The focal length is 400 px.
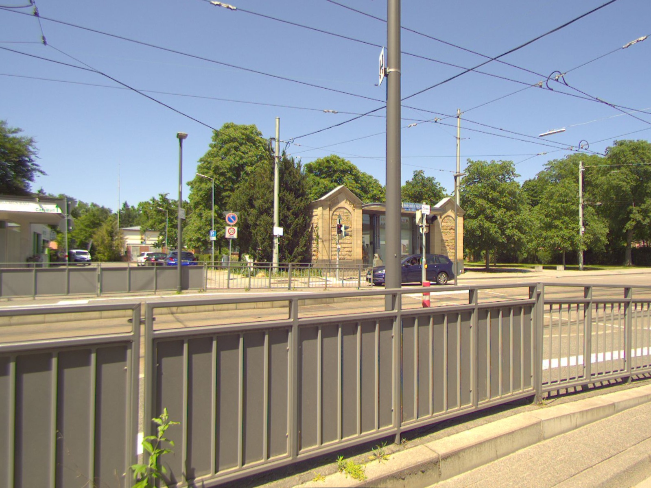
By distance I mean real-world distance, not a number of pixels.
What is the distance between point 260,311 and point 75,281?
539 cm

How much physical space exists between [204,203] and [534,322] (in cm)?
3444

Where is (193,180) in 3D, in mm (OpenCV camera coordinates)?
(-13700, -6315, 42463)

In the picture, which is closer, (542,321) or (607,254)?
(542,321)

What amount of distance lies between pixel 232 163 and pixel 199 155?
16.6 ft

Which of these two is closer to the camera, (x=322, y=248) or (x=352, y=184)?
(x=322, y=248)

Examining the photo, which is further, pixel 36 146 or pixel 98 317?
pixel 36 146

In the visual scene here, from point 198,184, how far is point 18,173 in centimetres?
1384

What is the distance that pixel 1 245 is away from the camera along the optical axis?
63.9 feet

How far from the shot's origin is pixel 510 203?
3255cm

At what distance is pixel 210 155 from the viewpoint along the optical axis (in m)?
38.9

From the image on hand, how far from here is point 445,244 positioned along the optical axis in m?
29.0

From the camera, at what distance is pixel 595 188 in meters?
48.7

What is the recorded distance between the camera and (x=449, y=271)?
19110 millimetres

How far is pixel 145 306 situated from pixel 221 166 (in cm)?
2900

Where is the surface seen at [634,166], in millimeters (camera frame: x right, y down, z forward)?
(35082, -8425, 43682)

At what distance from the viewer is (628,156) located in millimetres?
41703

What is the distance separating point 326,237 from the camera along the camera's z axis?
24146mm

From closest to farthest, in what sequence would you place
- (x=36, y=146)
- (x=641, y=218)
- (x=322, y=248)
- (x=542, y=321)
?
(x=542, y=321), (x=322, y=248), (x=36, y=146), (x=641, y=218)

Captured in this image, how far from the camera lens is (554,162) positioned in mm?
49544

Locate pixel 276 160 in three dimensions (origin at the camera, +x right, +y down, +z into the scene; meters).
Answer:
(-3.04, -5.03, 25.39)

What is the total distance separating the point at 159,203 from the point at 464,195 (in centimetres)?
4496

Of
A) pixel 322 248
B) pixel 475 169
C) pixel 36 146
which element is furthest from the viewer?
pixel 475 169
